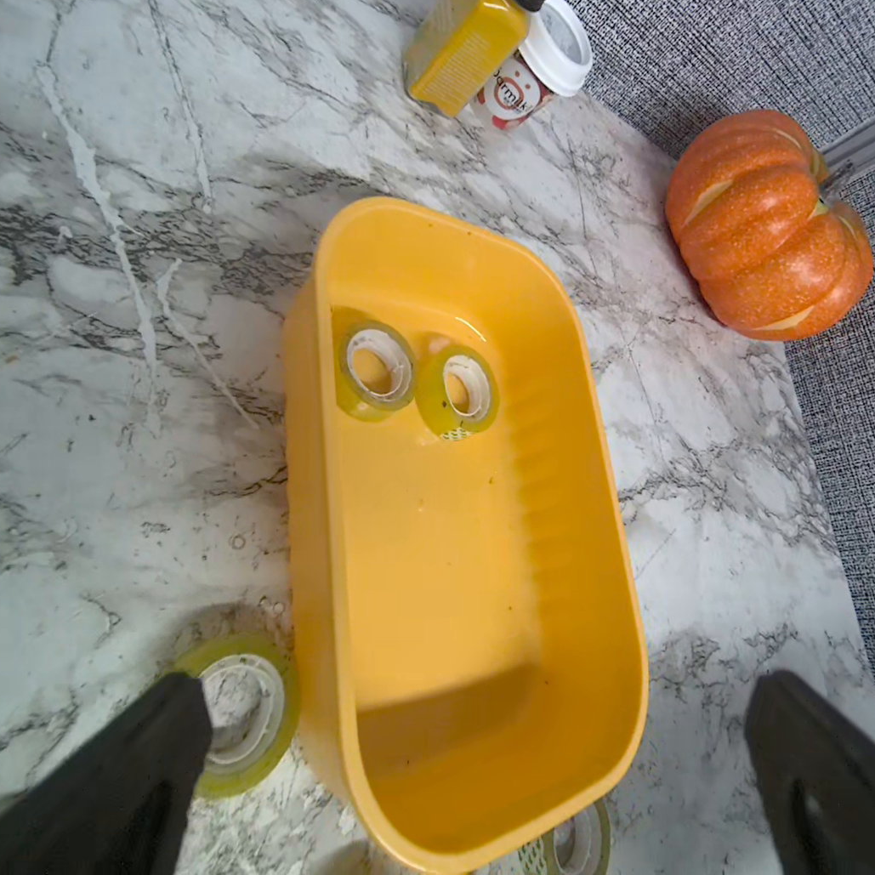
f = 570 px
The estimate for the length of the orange pumpkin located at (775, 252) is 20 cm.
The real-world distance between the orange pumpkin located at (775, 252) and the roll located at (458, 398) is approximately 34 cm.
